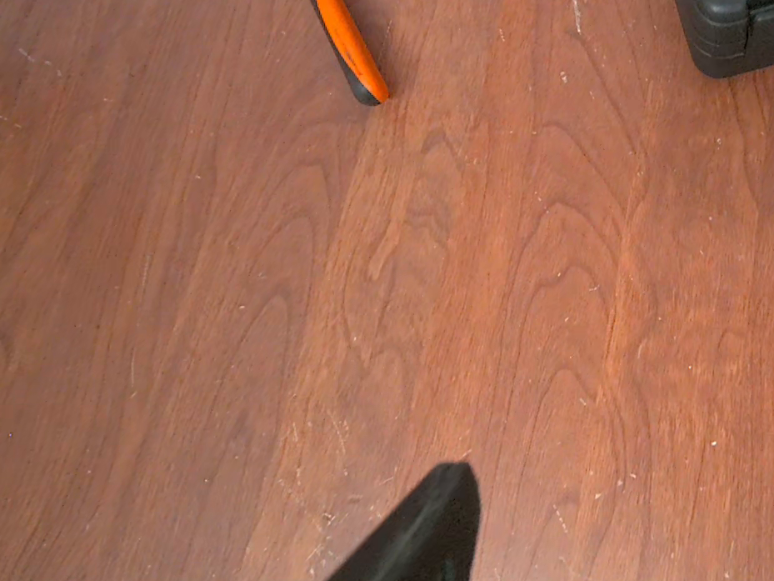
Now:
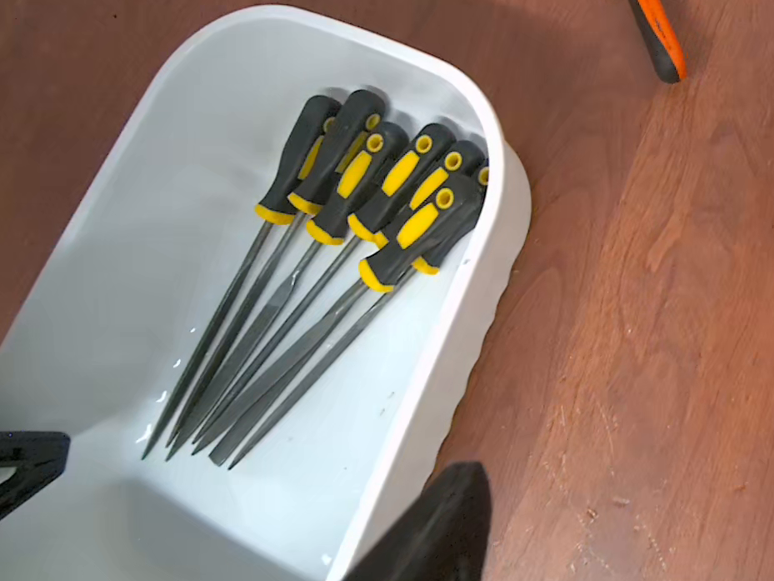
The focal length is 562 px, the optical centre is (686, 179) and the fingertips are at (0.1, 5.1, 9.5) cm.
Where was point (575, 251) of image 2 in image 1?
[299, 276]
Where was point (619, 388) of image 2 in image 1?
[348, 393]
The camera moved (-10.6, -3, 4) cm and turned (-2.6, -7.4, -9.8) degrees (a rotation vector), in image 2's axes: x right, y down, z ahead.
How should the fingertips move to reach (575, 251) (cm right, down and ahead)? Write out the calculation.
In image 1: (299, 276)
Lens distortion: small
Without the rotation = (299, 276) rotated by (2.6, 7.4, 9.8) degrees = (391, 188)
Shift in x = 391 - 575 = -184 px
Pixels from centre = 391 - 686 = -295 px
Depth = (focal length * move right - pixels from centre * move ahead) / shift = (562 * (-10.6) - (-295) * 4) / (-184) = (-5957.2 - (-1180)) / (-184) = -4777.2 / (-184) = 26.0 cm
Right of the camera ≈ -5.1 cm
Down from the camera ≈ 3.1 cm
Offset = (right, down, depth) - fingertips = (-5.1, 3.1, 26.0) - (0.1, 5.1, 9.5) = (-5.2, -2.0, 16.5) cm
Would closing now pinch that exact spot? no
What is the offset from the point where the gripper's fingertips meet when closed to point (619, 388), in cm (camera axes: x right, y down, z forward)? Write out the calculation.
In image 1: (348, 393)
Lens distortion: small
Without the rotation = (348, 393) rotated by (2.6, 7.4, 9.8) degrees = (418, 302)
Shift in x = 418 - 619 = -201 px
Pixels from centre = 418 - 686 = -268 px
Depth = (focal length * move right - pixels from centre * move ahead) / shift = (562 * (-10.6) - (-268) * 4) / (-201) = (-5957.2 - (-1072)) / (-201) = -4885.2 / (-201) = 24.3 cm
Right of the camera ≈ -2.9 cm
Down from the camera ≈ 8.4 cm
Offset = (right, down, depth) - fingertips = (-2.9, 8.4, 24.3) - (0.1, 5.1, 9.5) = (-3.0, 3.3, 14.8) cm
Would closing now pinch that exact spot? no
